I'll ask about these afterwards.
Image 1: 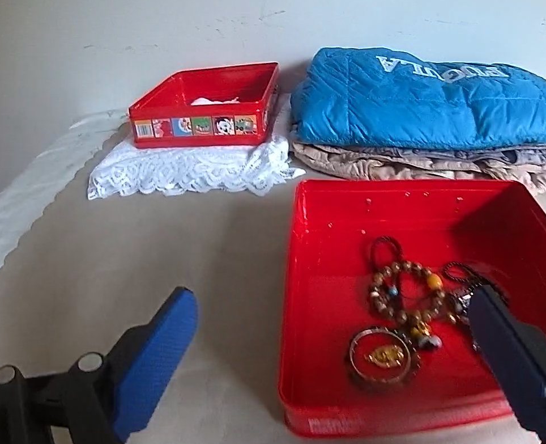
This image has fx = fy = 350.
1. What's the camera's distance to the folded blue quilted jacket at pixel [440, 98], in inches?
16.6
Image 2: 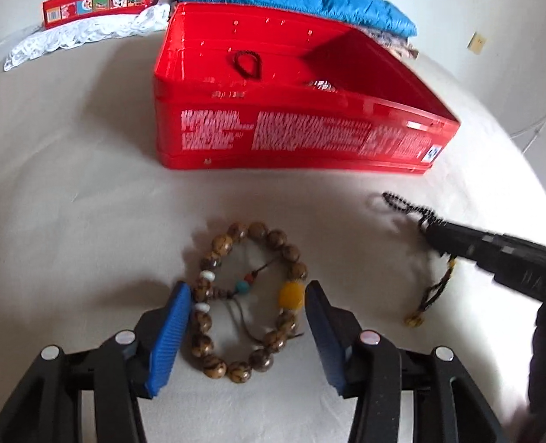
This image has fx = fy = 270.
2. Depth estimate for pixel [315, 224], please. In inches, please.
6.7
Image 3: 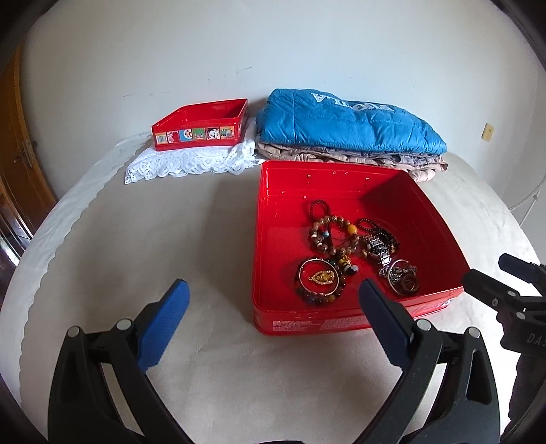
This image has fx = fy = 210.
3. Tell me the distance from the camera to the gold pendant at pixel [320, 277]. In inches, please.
9.4
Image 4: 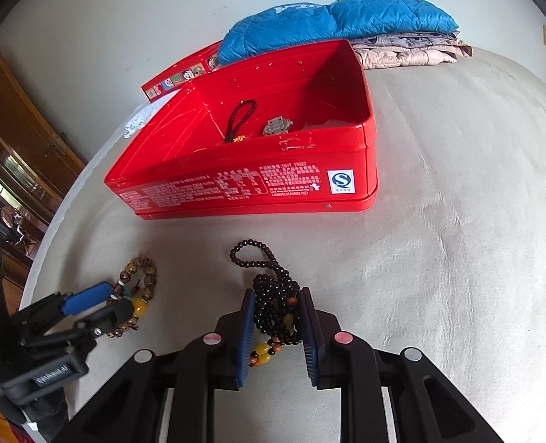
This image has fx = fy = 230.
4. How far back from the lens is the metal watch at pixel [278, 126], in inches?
8.7
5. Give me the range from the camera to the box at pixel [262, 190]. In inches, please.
6.2
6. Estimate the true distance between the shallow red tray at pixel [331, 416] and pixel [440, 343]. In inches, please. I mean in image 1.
5.3
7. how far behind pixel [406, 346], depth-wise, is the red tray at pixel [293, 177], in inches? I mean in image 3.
10.7
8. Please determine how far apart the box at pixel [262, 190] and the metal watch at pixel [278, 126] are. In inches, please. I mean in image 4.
4.0
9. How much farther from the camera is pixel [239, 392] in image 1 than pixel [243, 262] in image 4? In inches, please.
3.7
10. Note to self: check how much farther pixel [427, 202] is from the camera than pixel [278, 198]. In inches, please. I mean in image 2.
1.6
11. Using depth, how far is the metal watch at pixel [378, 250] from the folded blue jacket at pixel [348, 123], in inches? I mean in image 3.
11.4
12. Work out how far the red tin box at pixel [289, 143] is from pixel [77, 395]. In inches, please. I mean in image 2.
6.9
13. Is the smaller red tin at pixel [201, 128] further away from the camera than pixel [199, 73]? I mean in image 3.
No.
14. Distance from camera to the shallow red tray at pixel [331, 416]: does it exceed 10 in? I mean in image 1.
No.
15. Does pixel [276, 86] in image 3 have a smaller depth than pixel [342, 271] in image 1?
No.
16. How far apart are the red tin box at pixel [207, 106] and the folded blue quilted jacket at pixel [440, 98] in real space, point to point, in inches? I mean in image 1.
13.3
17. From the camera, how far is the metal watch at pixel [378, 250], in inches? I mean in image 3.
9.9
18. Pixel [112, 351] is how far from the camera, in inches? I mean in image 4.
5.9
